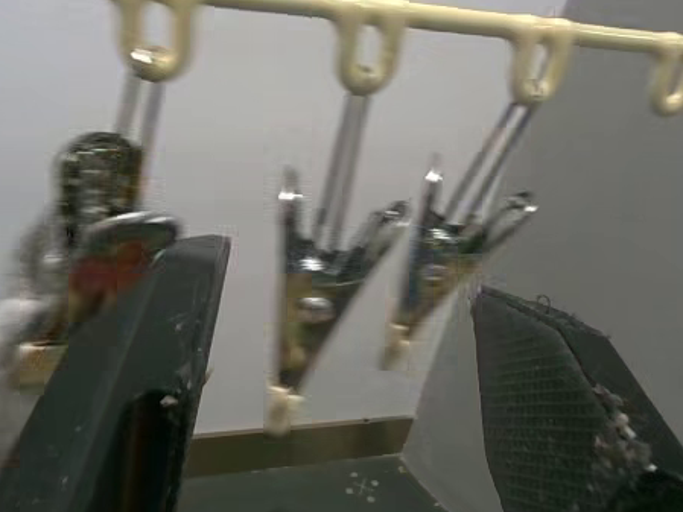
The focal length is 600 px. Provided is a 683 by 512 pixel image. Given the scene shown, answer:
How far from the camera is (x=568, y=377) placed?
0.257ft

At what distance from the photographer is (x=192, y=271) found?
8.3cm

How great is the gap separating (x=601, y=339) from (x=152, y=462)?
0.06 m

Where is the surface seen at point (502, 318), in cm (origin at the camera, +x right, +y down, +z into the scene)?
(2.5, 1.0, 9.6)

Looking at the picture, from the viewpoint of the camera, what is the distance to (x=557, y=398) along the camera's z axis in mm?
79

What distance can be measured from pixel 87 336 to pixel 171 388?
0.01 meters

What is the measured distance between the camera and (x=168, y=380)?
6.5 cm

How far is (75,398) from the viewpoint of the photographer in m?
0.06

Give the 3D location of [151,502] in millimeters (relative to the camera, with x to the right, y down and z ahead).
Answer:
(-21, 28, 66)

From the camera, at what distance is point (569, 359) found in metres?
0.08

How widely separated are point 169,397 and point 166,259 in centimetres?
2.8

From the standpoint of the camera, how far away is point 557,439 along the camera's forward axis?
0.252ft

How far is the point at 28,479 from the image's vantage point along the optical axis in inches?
2.17

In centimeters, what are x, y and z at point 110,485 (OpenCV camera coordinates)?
(-2.3, 2.3, 5.9)

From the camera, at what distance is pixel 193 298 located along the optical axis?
0.252 feet

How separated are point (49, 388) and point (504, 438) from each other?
0.06 m
